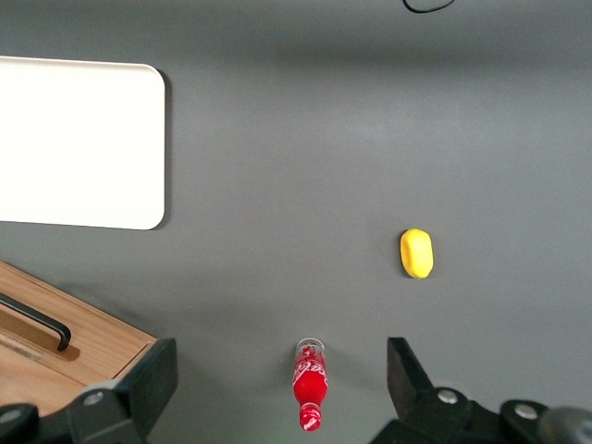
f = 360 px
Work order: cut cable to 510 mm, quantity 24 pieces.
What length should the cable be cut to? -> 510 mm
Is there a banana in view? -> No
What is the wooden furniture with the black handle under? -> Part of the left gripper finger
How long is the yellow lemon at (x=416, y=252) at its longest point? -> Roughly 0.082 metres at its longest.
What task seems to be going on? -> A robot gripper seems to be getting ready to pick up an object from the grey surface.
